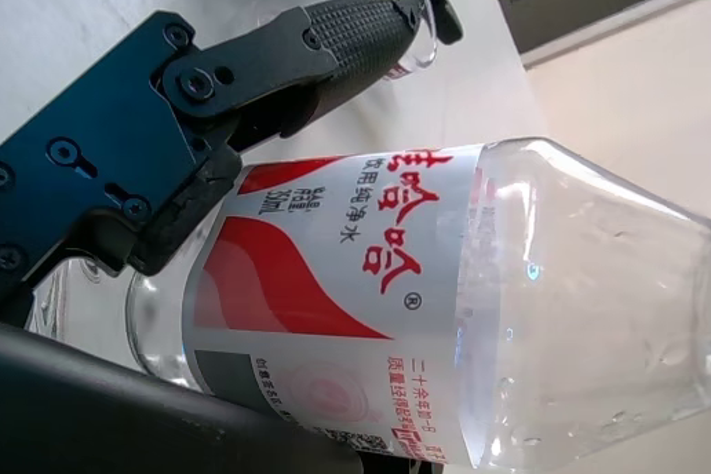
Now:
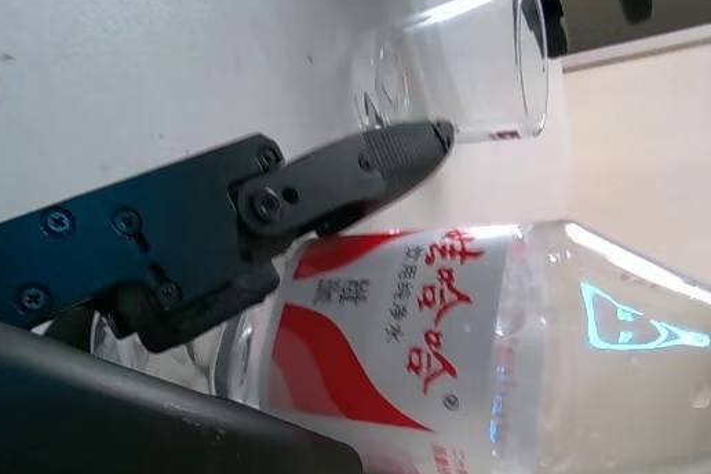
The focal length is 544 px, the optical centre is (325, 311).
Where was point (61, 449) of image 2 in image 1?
on the gripper
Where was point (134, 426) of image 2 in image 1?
on the gripper
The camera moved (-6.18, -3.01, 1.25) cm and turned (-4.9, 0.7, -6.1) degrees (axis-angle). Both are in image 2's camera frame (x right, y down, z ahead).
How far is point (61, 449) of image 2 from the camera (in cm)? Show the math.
Match in image 1: it moves with the camera, so can't triangulate
Depth ≈ 5.4 cm
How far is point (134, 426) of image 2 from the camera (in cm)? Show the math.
Match in image 1: it moves with the camera, so can't triangulate
Depth ≈ 5.9 cm
